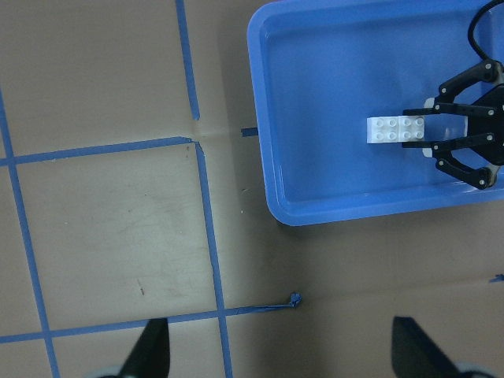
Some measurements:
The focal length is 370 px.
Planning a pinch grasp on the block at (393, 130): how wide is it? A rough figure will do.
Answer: 3 cm.
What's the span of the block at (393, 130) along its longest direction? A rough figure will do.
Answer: 7 cm.
